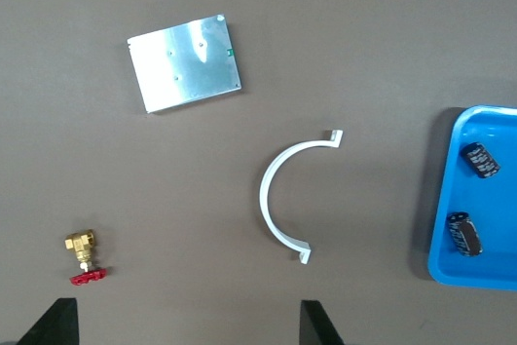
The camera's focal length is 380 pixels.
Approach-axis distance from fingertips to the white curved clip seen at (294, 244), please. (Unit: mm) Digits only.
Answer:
379
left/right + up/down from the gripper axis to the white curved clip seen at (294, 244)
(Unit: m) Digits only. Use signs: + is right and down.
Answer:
(0.129, 0.068)
